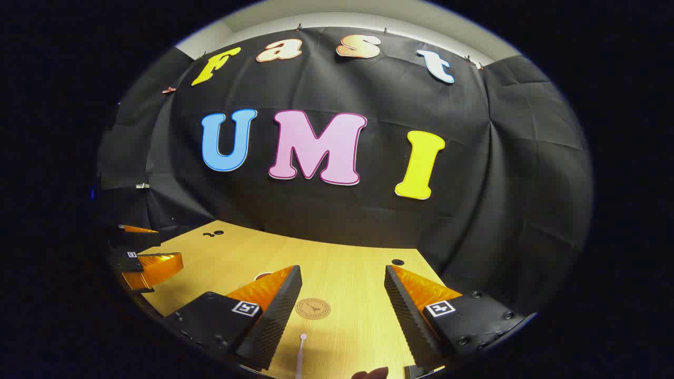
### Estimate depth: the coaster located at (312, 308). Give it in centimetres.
It's roughly 30.8 cm from the lens.

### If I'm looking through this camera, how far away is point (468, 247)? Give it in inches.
22.9 in from the camera.

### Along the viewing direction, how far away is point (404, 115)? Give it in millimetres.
561 mm or so.

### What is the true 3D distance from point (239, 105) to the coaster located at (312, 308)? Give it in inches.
The distance is about 34.2 in.

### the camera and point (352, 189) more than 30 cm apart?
yes

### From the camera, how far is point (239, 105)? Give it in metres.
About 0.550 m from the camera.

